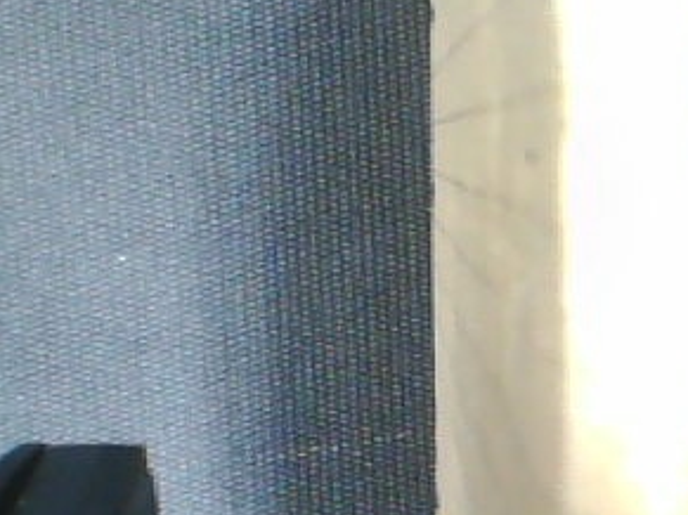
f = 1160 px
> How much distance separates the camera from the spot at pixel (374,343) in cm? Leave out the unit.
25.0
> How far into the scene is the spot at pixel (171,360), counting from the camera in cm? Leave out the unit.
25.4
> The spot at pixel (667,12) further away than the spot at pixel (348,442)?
Nope
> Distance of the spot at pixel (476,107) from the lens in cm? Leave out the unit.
11.0
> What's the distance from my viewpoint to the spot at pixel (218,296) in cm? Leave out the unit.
25.2
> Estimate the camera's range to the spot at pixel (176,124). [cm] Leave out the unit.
24.7
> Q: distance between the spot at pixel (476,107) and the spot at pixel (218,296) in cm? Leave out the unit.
14.9
